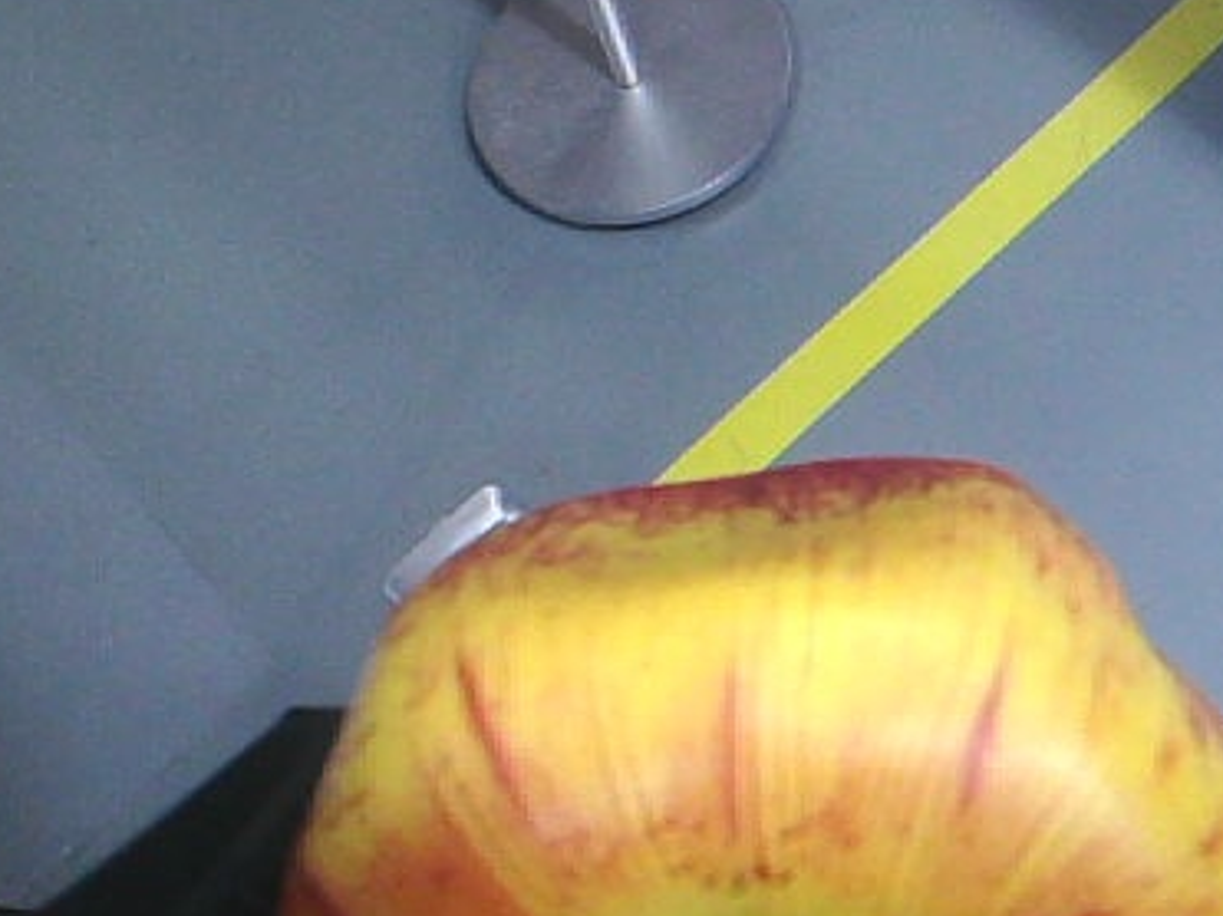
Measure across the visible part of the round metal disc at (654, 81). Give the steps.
Physical size ≈ 28.2 cm
Edges: (479, 148), (790, 29)
Size in the image = √((790 − 479)² + (148 − 29)²) = 333 px
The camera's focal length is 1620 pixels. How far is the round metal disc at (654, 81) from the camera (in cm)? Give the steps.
Distance = focal length × physical size / size in the image = 1620 × 28.2 / 333 = 137.2 cm
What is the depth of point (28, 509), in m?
1.299
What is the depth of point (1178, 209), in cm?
128.7
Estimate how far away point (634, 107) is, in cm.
136.4
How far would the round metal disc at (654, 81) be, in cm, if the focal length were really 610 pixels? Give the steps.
Distance = focal length × physical size / size in the image = 610 × 28.2 / 333 = 51.7 cm
